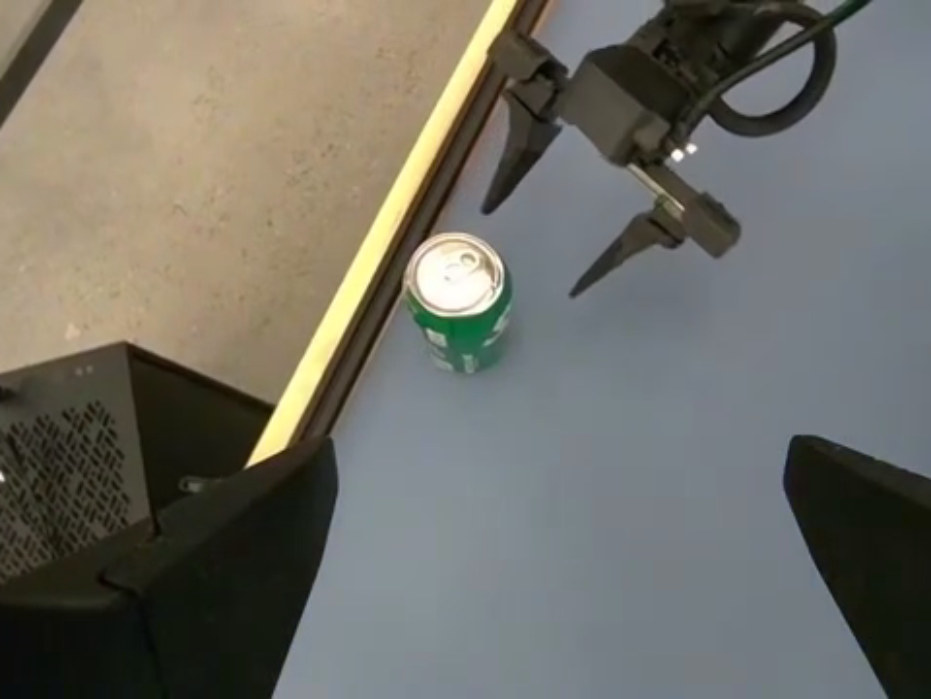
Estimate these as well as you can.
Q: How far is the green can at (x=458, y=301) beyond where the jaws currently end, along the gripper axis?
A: 0.264m ahead.
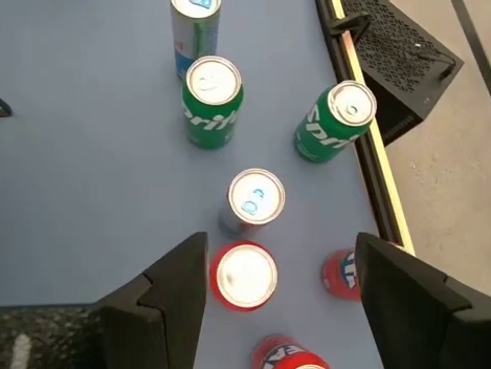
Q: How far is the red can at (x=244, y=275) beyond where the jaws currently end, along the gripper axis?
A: 0.151m ahead.
